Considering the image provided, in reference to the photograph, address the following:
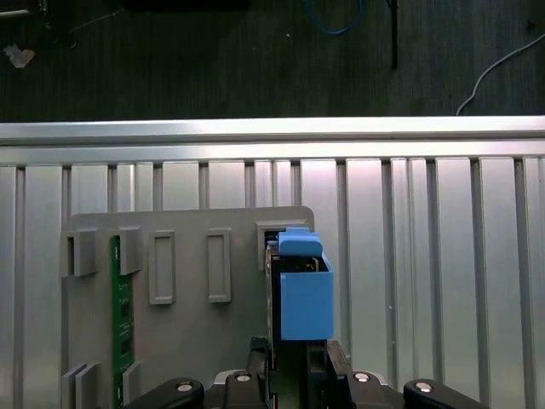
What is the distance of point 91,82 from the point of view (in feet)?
3.69

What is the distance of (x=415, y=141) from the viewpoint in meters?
0.30

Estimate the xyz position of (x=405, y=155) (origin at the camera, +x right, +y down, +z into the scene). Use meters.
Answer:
(0.117, -0.047, 0.295)

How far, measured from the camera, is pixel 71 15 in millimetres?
1130

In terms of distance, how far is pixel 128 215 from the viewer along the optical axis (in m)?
0.28

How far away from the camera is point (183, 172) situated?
0.953 feet

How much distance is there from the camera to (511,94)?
1.17 metres

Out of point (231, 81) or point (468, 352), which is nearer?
point (468, 352)

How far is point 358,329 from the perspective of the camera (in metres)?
0.29

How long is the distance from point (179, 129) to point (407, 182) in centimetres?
20.5

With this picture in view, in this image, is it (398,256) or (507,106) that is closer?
(398,256)

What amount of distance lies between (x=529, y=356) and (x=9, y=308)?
17.70 inches

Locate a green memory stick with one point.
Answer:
(121, 314)

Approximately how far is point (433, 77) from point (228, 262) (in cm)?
118.7

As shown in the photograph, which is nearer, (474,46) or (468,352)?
(468,352)

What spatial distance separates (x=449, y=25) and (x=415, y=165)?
1.19m

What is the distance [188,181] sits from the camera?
0.29 meters

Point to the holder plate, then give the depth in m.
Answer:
(186, 340), 0.277 m

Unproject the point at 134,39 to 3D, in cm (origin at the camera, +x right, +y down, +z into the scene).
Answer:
(-46.7, -57.3, 113.1)
